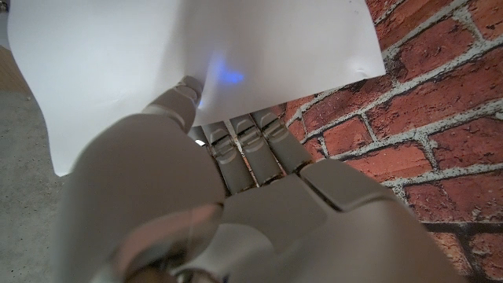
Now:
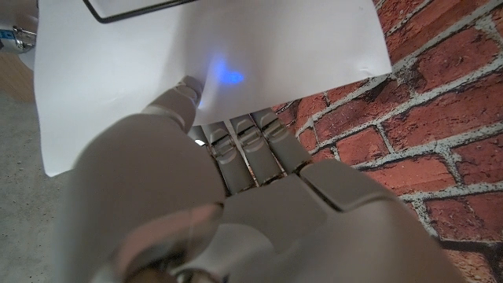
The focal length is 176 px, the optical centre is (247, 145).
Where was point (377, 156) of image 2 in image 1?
[361, 145]
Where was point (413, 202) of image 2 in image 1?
[393, 188]
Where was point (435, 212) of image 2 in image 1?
[413, 197]
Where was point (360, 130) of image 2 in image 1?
[345, 119]
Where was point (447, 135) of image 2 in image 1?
[425, 123]
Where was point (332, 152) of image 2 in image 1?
[319, 141]
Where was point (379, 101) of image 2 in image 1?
[363, 91]
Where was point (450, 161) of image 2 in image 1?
[428, 148]
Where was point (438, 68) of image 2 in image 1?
[418, 58]
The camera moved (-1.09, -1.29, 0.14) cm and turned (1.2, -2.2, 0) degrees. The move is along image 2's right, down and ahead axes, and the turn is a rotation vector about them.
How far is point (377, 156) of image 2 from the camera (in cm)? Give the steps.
Same point in image 1: (361, 145)
Lens distortion: small
Corrected for the turn = (361, 145) rotated by (-1.2, 2.2, 0) degrees = (371, 149)
Shift in y = 149 - 156 = -7 px, too small to triangulate
Estimated depth ≈ 34.3 cm
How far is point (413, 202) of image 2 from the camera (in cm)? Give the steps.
Same point in image 1: (393, 188)
Lens distortion: small
Corrected for the turn = (393, 188) rotated by (-1.2, 2.2, 0) degrees = (406, 193)
Shift in y = 193 - 202 = -9 px, too small to triangulate
Estimated depth ≈ 30.4 cm
